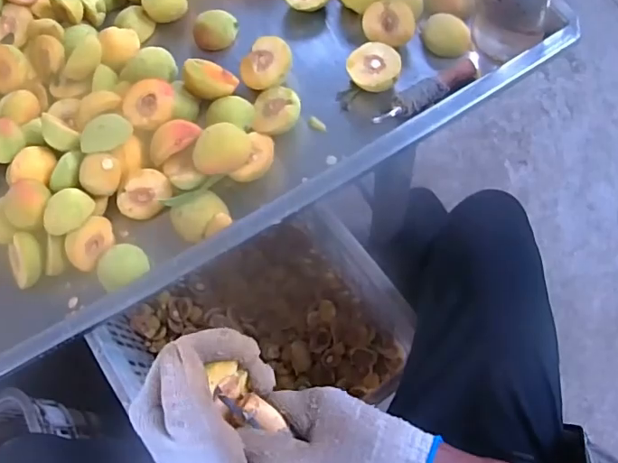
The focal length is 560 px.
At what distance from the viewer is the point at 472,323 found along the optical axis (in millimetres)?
461

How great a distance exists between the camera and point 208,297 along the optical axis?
0.936m

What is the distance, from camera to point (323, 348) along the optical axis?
0.811 meters

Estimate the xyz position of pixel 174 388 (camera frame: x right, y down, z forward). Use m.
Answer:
(-0.082, 0.100, 0.334)

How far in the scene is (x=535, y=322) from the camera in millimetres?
466

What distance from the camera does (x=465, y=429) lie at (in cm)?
46.7

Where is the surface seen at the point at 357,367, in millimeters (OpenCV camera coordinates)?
(76, 199, 805)

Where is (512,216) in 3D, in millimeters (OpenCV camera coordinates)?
(183, -13, 472)

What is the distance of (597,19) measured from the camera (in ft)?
3.856

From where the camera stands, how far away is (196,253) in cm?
54.2

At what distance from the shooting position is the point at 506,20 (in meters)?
0.588

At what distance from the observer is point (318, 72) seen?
662 millimetres
